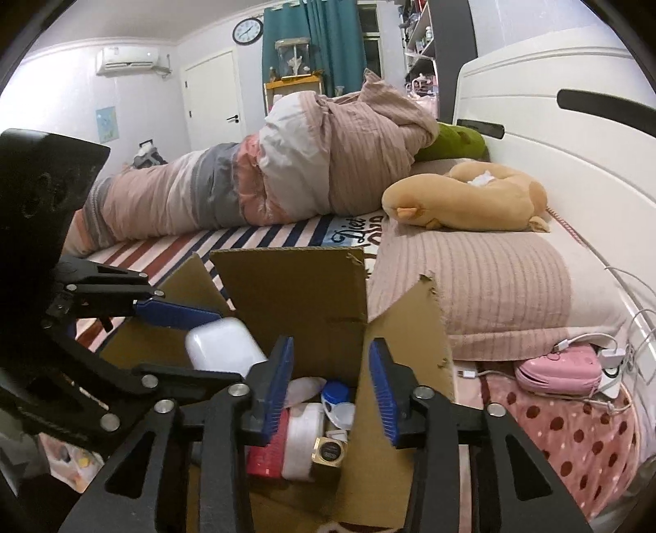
Prompt: What distance separates the spot at (353, 383) from the camera? Answer in a sentence.
Response: Relative to the camera, the spot at (353, 383) sits at a depth of 254 millimetres.

Prompt: What distance separates the spot at (490, 381) from the camera? Answer in a sentence.
Response: Relative to the camera, the spot at (490, 381) sits at a depth of 237 millimetres.

Prompt: What distance separates the spot at (146, 408) from the camera? Answer in a sentence.
Response: Relative to the camera, the spot at (146, 408) sits at a depth of 67 millimetres.

